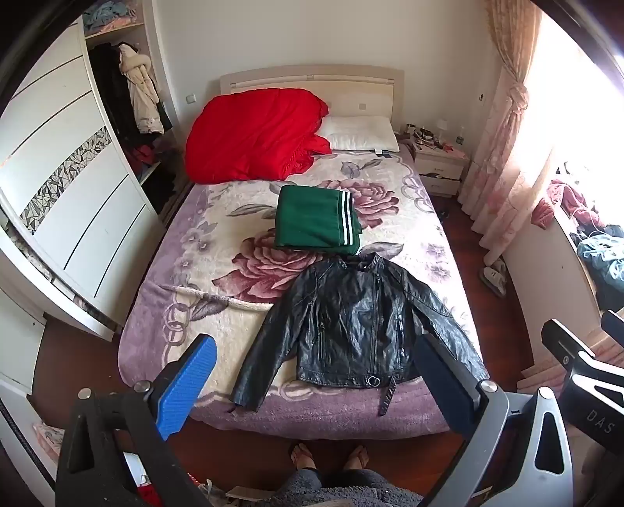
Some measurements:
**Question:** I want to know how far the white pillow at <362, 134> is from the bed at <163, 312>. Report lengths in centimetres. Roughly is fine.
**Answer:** 109 cm

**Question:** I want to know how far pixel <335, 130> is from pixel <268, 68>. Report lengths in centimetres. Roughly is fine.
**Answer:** 49 cm

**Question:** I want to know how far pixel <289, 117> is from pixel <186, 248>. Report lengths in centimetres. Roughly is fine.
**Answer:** 66 cm

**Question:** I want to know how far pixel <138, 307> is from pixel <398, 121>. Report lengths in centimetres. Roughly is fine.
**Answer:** 144 cm

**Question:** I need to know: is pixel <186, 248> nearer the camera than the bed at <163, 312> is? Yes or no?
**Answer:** no

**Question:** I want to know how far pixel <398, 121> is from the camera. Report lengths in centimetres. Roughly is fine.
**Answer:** 111 cm

